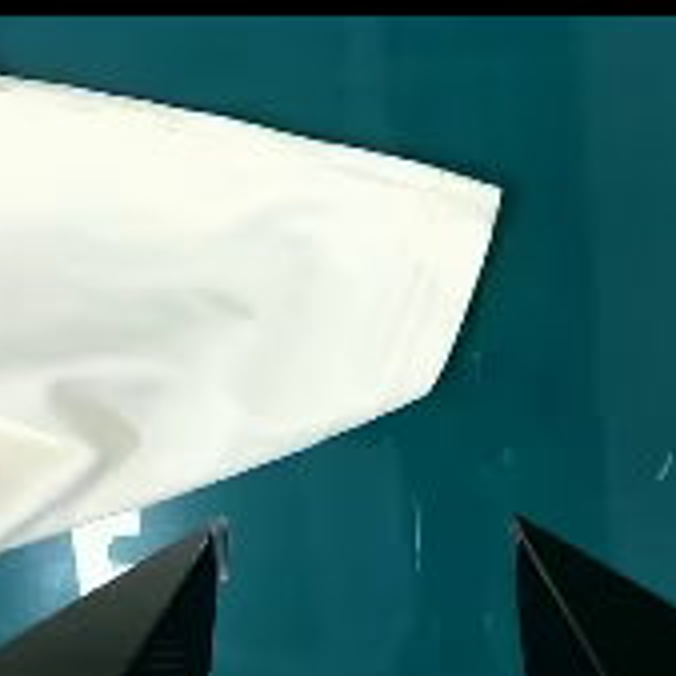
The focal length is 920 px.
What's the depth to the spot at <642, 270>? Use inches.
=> ~11.9 inches
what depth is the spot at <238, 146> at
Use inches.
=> ~11.9 inches
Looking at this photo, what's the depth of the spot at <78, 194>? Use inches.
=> ~12.0 inches
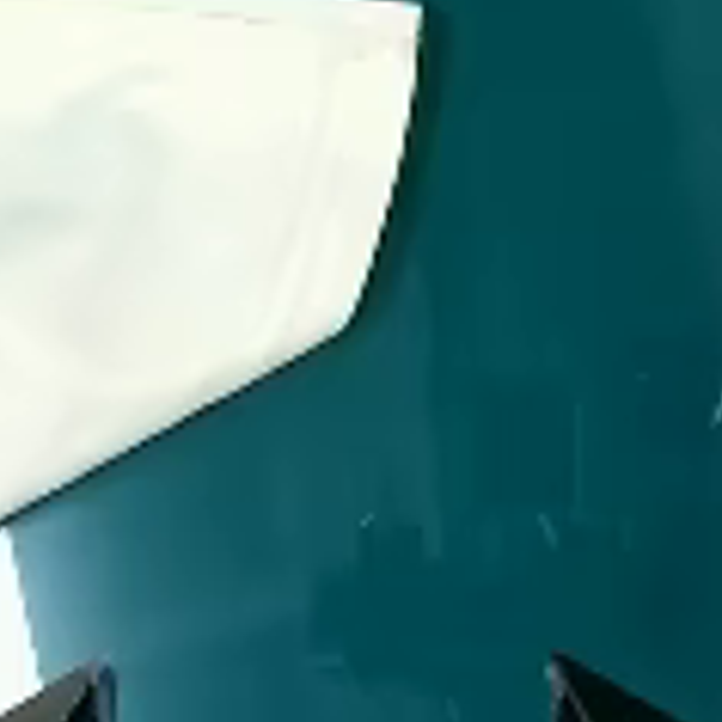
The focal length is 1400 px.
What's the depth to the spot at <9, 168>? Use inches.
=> ~12.3 inches
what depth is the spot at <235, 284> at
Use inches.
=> ~12.0 inches
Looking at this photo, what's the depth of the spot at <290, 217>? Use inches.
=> ~12.1 inches
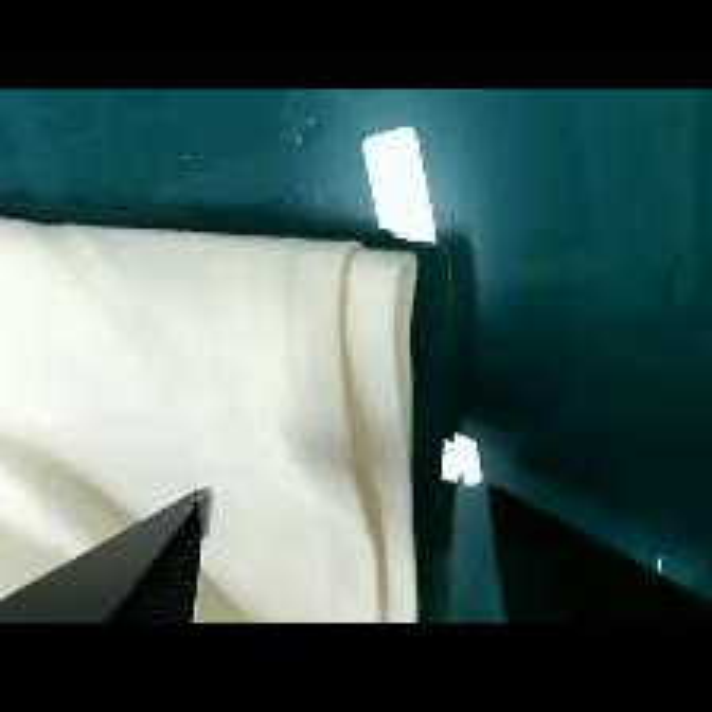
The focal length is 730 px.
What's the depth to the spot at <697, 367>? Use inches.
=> ~5.4 inches
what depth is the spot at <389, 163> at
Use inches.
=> ~5.9 inches
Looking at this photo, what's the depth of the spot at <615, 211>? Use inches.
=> ~5.3 inches
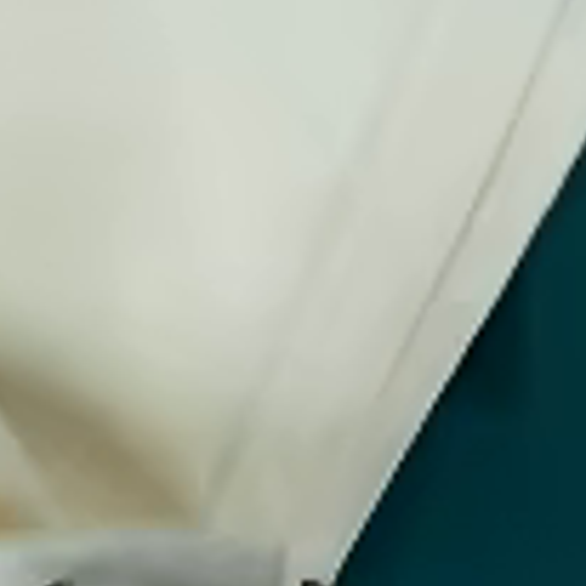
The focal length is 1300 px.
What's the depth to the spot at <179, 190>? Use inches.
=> ~8.2 inches
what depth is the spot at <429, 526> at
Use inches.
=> ~9.0 inches
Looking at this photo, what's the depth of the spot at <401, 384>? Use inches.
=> ~8.5 inches
